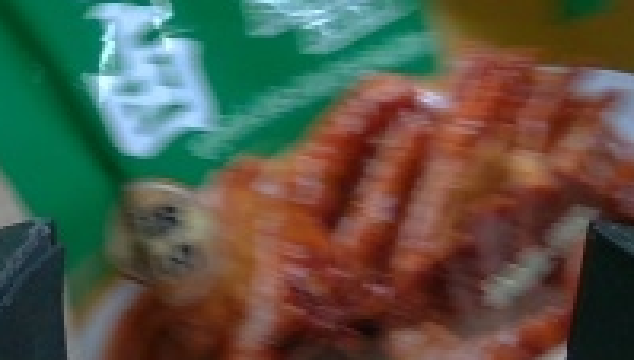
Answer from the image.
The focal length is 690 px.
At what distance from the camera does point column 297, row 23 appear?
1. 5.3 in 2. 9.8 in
1
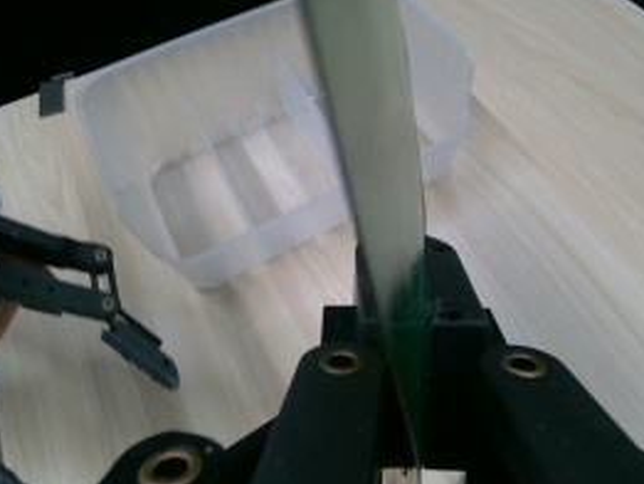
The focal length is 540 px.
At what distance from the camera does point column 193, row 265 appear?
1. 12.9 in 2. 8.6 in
1
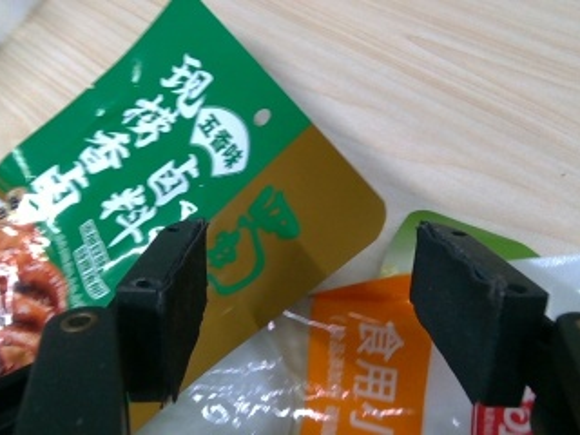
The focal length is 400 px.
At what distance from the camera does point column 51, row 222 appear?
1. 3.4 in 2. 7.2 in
2
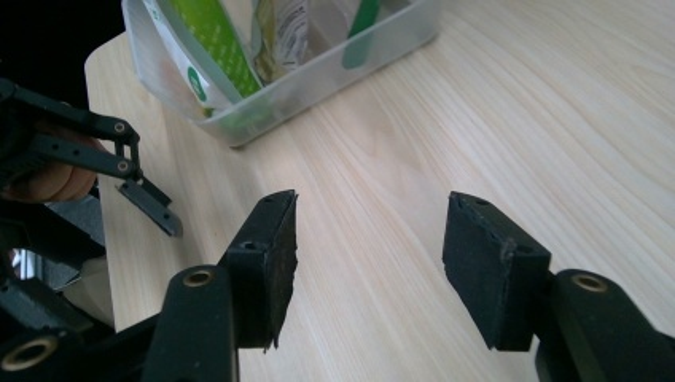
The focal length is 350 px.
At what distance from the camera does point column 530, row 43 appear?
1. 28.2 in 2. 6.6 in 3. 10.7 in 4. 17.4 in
3
